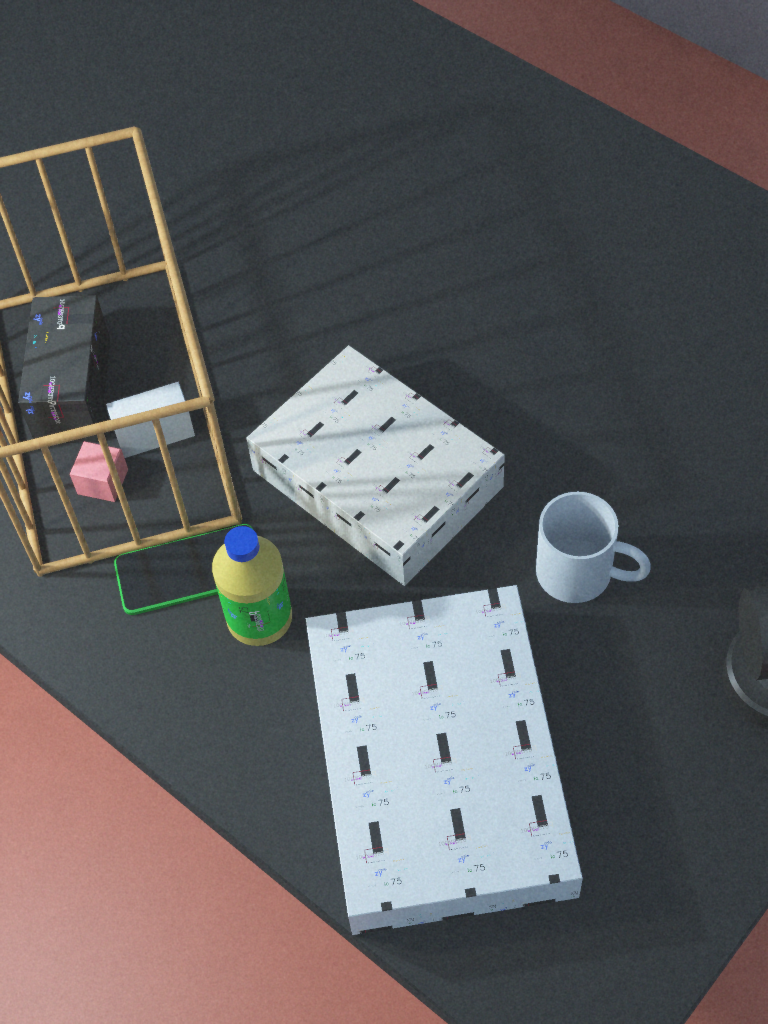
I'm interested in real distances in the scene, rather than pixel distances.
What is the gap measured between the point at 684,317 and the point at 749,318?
69 mm

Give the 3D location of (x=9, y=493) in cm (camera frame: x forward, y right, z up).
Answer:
(165.1, -38.6, 1.9)

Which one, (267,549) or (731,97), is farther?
(731,97)

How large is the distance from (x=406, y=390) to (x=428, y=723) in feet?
1.187

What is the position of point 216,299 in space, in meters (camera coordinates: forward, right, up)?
(1.771, -0.185, 0.235)

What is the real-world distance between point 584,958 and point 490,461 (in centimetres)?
48.0

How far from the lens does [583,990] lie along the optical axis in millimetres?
1362

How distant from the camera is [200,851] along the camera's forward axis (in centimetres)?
211.5

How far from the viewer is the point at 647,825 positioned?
1.435m

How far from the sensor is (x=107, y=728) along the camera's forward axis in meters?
1.508

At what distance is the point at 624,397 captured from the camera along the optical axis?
1.678 meters

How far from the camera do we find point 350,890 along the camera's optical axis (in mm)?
1362

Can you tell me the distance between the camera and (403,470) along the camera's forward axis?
1570mm

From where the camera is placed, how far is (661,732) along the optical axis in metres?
1.481

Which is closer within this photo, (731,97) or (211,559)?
(211,559)

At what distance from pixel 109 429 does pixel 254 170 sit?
557mm

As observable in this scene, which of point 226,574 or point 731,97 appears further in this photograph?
point 731,97
